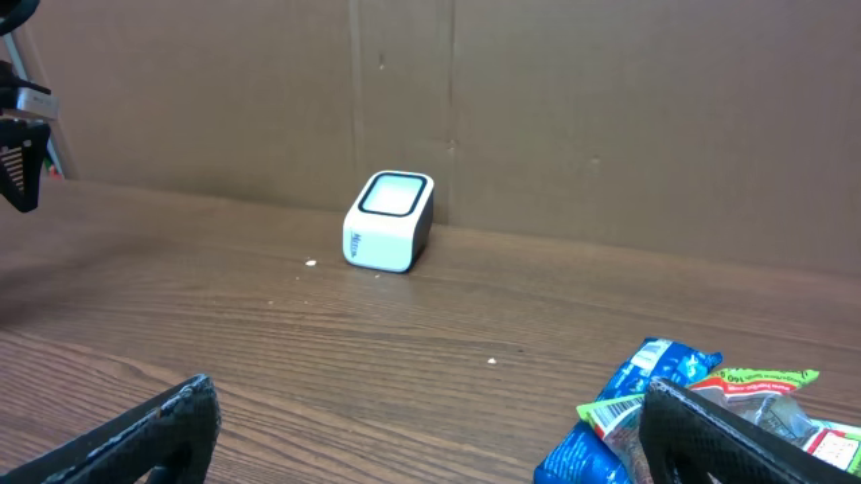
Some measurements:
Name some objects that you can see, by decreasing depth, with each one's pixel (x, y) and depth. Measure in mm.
- white cube device: [386, 227]; 509 mm
- blue snack wrapper: [581, 457]; 268 mm

